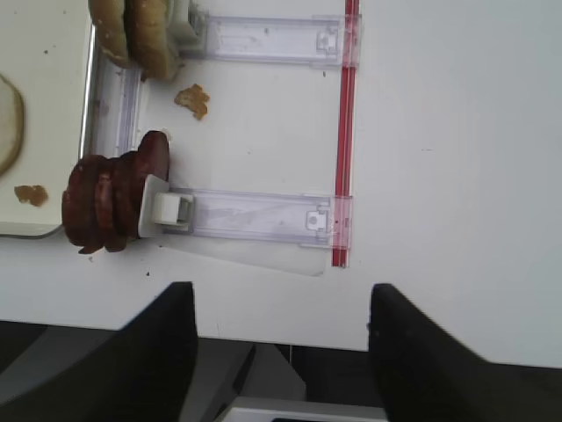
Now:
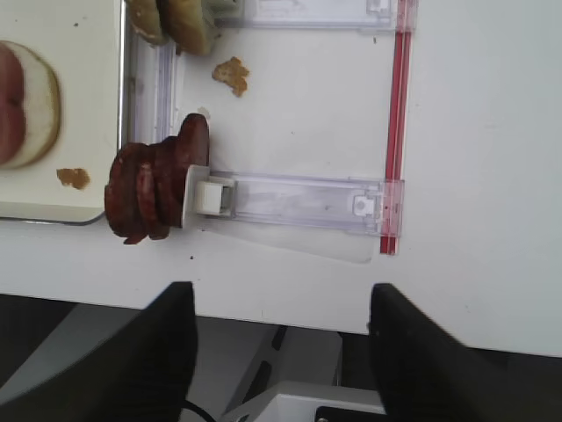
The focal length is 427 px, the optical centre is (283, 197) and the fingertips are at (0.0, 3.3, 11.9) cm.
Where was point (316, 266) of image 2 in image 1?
[271, 280]
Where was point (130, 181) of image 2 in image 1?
[89, 189]
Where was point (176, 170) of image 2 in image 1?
[134, 180]
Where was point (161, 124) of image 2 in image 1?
[122, 144]
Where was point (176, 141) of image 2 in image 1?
[136, 155]
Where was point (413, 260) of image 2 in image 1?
[364, 272]
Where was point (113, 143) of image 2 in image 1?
[75, 159]
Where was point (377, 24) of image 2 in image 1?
[325, 59]
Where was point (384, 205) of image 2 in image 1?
[334, 219]
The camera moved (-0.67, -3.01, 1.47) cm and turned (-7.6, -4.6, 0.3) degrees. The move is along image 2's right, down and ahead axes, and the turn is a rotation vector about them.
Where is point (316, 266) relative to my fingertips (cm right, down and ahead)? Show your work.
In image 1: (271, 280)
Lens distortion: small
Without the rotation = (271, 280) rotated by (7.6, 4.6, -0.3) degrees = (306, 222)
Parallax in y = 222 - 266 = -44 px
Pixels from centre = 222 - 197 = 25 px
Depth = (focal length · move down - pixels from centre · move ahead) / parallax = (427 · (-3.01) - 25 · 1.47) / (-44) = (-1285.27 - 36.75) / (-44) = -1322.02 / (-44) = 30.0 cm
Right of the camera = (x - centre x) · depth / focal length = (316 - 283) · 30.0 / 427 = 2.3 cm
Down from the camera = (y - centre y) · depth / focal length = (266 - 197) · 30.0 / 427 = 4.8 cm
Offset = (right, down, depth) - fingertips = (2.3, 4.8, 30.0) - (0.0, 3.3, 11.9) = (2.3, 1.5, 18.1) cm
Is that point where the fingertips would close? no
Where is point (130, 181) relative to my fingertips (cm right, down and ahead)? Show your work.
In image 1: (89, 189)
Lens distortion: small
Without the rotation = (89, 189) rotated by (7.6, 4.6, -0.3) degrees = (127, 134)
Parallax in y = 134 - 181 = -47 px
Pixels from centre = 134 - 197 = -63 px
Depth = (focal length · move down - pixels from centre · move ahead) / parallax = (427 · (-3.01) - (-63) · 1.47) / (-47) = (-1285.27 - (-92.61)) / (-47) = -1192.66 / (-47) = 25.4 cm
Right of the camera = (x - centre x) · depth / focal length = (130 - 283) · 25.4 / 427 = -9.1 cm
Down from the camera = (y - centre y) · depth / focal length = (181 - 197) · 25.4 / 427 = -1.0 cm
Offset = (right, down, depth) - fingertips = (-9.1, -1.0, 25.4) - (0.0, 3.3, 11.9) = (-9.1, -4.3, 13.5) cm
Is that point where the fingertips would close? no
